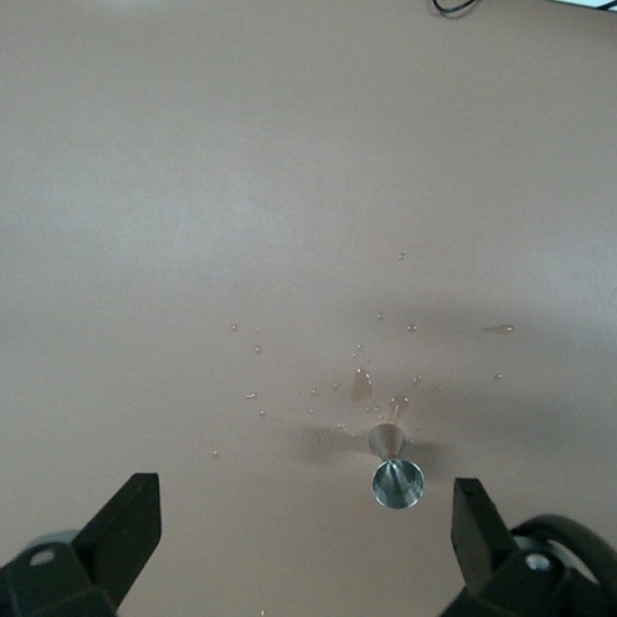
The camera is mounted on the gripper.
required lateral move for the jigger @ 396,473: right
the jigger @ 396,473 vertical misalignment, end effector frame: down 116 mm
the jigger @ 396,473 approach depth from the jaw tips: 298 mm
